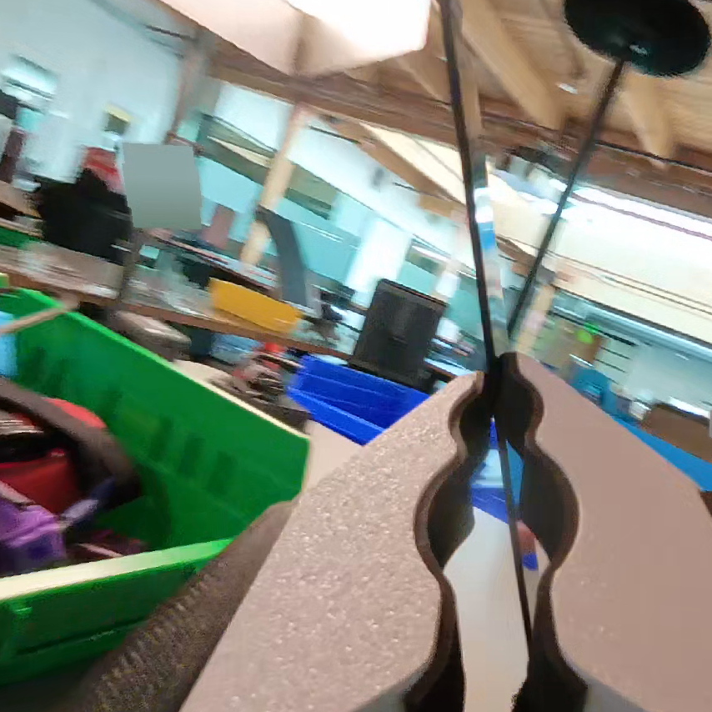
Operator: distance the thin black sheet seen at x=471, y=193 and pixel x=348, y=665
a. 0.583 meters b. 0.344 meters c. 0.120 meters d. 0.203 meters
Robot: c
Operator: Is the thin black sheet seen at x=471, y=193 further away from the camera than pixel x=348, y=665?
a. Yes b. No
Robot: a
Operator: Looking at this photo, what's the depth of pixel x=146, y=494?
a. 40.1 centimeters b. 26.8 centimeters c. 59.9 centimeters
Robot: a
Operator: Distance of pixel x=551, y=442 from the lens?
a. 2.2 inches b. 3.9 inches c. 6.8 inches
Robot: b
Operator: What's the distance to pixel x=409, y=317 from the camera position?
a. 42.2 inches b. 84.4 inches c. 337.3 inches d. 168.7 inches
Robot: b
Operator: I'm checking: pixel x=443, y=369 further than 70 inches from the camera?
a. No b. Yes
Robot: b
